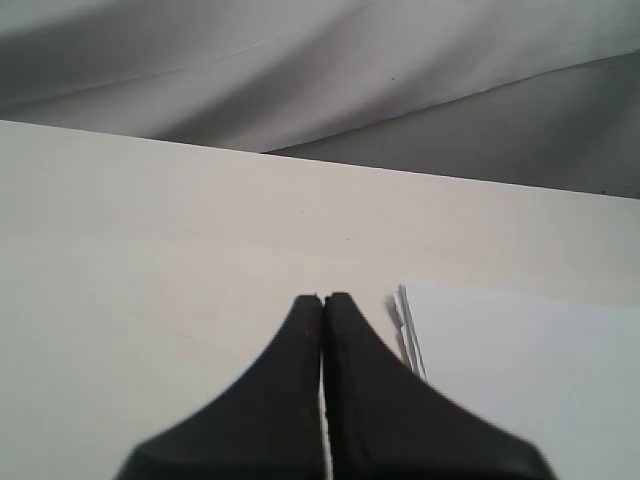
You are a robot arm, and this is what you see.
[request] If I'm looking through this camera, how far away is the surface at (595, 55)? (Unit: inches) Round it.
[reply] The surface at (595, 55) sits about 39 inches away.
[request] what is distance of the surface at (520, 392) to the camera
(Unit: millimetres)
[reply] The surface at (520, 392) sits about 379 millimetres away.
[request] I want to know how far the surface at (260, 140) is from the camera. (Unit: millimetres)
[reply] 1016 millimetres or so.
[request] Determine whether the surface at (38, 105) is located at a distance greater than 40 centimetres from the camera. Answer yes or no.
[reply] yes
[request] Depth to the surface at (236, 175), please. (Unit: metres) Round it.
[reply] Somewhere near 0.64 metres.
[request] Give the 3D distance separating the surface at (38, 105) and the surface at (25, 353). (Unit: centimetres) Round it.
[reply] I'd say 70 centimetres.
